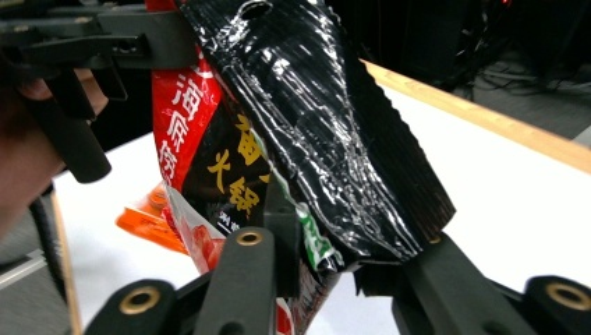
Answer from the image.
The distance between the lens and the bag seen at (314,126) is 7.4 cm.
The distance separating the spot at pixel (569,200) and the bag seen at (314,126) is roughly 37.1 cm.
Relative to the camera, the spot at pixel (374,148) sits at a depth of 7.1 cm.
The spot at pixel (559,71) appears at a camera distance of 155.0 cm.
